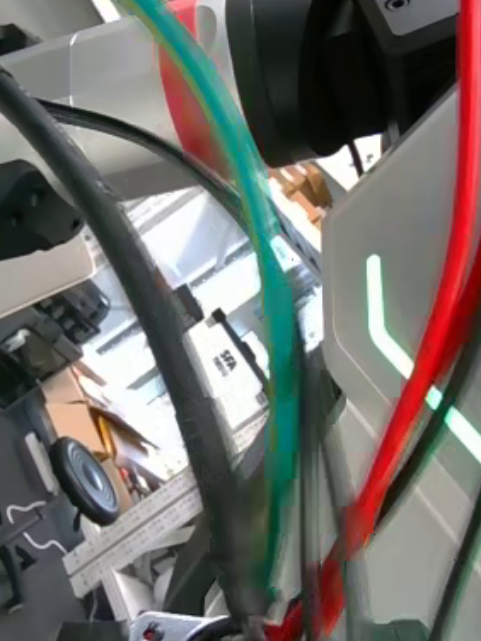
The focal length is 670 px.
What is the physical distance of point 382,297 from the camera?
6.54 inches

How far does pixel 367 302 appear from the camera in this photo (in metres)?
0.169

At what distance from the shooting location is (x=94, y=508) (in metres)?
3.763

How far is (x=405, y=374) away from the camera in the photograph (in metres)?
0.154

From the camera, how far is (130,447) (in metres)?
4.482

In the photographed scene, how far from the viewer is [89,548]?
13.373ft

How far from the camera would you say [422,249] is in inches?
6.32
